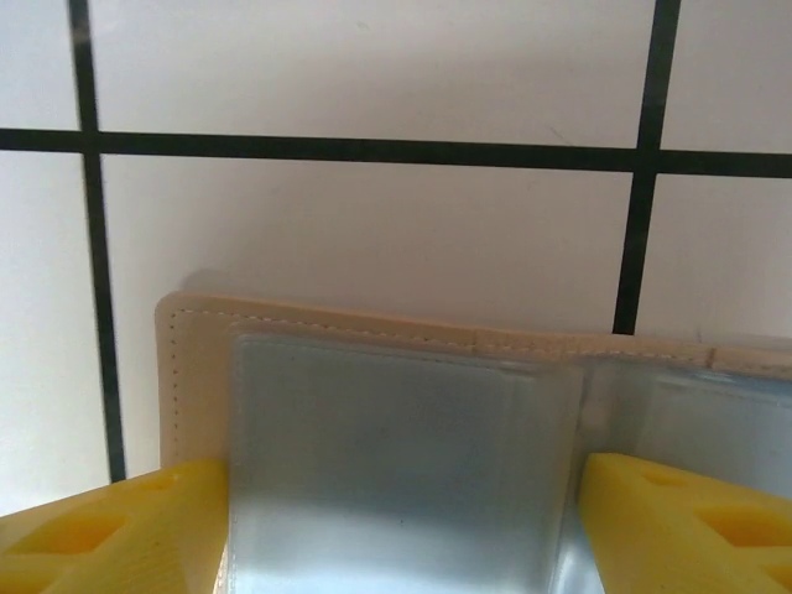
Input: Horizontal and vertical move so the jaws point at the card holder @ (396, 408) in m?
Output: Left: 0.002 meters / up: 0.016 meters.
